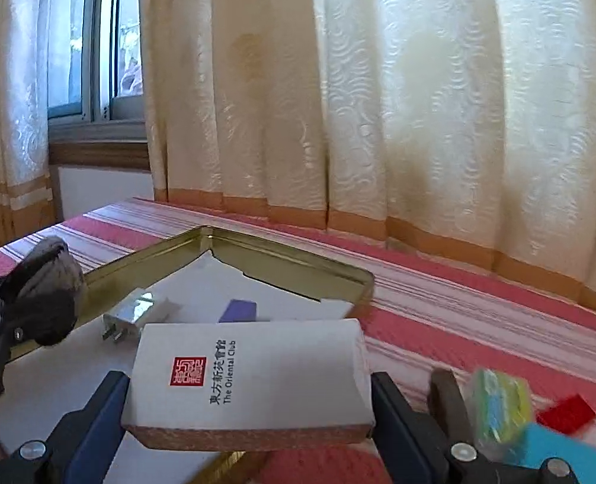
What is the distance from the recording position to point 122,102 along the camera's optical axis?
82.2cm

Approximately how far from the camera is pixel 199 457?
0.174 m

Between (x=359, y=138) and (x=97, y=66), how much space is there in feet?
2.412

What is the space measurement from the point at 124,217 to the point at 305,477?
51.8cm

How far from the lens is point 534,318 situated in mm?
361

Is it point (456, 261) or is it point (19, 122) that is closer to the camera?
point (456, 261)

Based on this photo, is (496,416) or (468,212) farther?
(468,212)

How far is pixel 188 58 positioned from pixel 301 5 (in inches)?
7.89

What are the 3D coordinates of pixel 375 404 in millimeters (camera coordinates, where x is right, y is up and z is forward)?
(24, -47, 99)

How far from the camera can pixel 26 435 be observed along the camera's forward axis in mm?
153

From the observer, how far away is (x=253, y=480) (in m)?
0.168

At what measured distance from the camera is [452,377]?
23.2 cm

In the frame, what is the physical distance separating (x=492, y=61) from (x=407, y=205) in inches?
9.23

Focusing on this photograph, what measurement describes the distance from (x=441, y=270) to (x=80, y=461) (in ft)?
1.531

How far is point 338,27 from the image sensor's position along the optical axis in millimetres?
401

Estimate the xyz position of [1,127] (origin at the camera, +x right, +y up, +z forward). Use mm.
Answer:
(-718, 316, 652)

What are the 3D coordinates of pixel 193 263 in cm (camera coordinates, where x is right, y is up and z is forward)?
(-11.2, -2.3, 38.1)

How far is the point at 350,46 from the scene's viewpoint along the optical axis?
40.7cm

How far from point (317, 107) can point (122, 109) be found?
613 millimetres

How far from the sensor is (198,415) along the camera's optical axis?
9.4 cm

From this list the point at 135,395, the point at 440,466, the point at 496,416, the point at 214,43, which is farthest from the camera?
the point at 214,43

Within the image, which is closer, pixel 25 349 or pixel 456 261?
pixel 25 349

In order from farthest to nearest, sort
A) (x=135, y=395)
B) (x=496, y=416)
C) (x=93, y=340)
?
1. (x=93, y=340)
2. (x=496, y=416)
3. (x=135, y=395)
